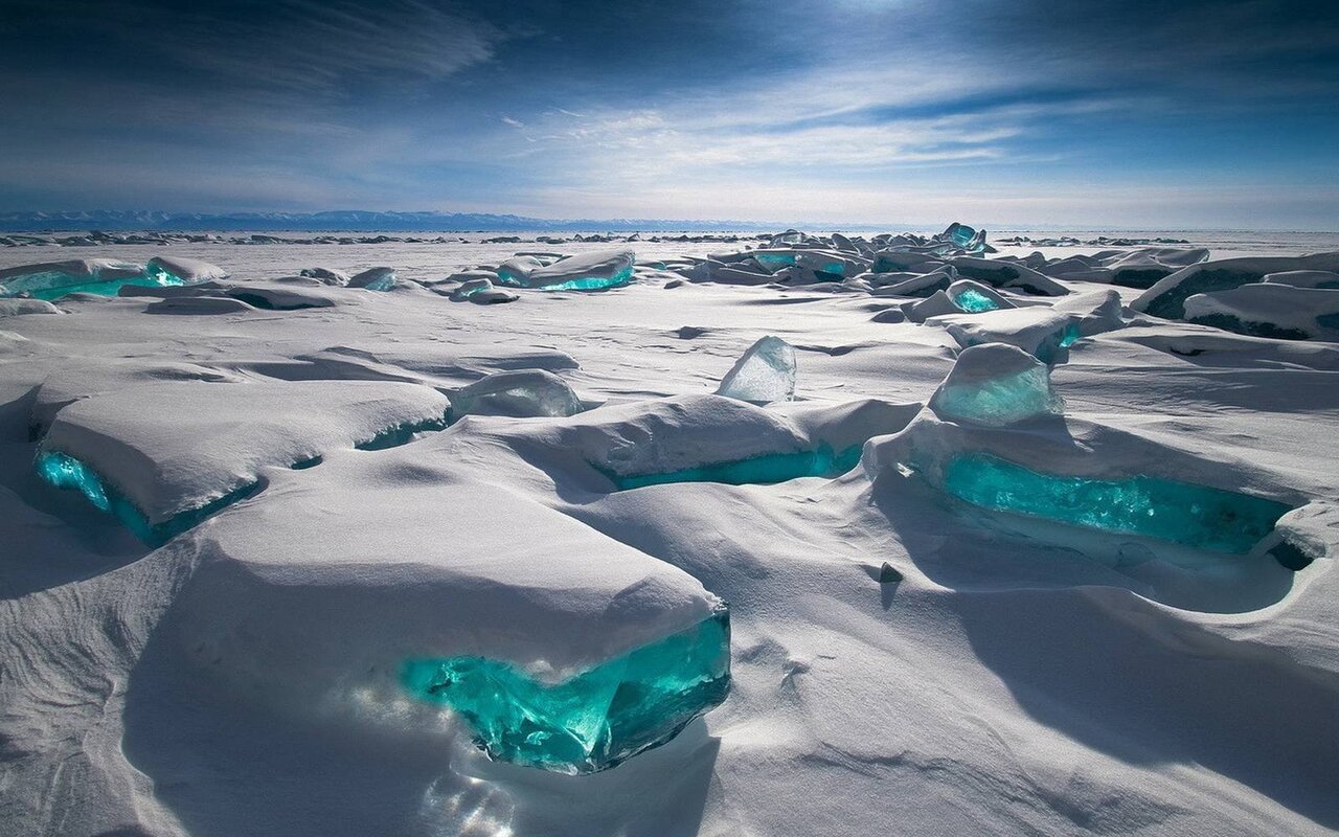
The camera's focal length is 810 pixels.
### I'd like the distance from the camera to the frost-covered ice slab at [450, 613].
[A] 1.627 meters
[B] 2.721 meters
A

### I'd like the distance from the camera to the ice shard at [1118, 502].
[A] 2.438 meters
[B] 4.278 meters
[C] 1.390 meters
A

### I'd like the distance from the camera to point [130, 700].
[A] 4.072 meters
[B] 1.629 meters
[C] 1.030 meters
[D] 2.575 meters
B

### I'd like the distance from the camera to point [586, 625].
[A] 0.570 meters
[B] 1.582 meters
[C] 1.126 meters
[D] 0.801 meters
B

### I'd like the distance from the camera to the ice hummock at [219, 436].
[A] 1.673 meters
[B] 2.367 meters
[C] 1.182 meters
B

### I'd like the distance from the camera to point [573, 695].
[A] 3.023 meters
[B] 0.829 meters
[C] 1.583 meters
C

